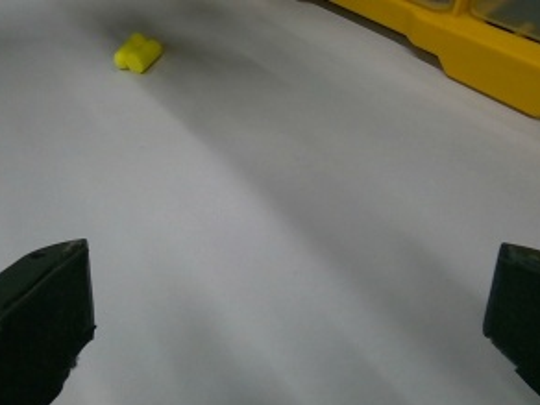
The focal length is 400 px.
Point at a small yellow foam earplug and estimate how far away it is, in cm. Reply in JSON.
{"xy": [137, 54], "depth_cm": 24.2}
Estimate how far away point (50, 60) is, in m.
0.270
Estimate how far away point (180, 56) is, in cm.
25.1
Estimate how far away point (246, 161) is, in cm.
19.0
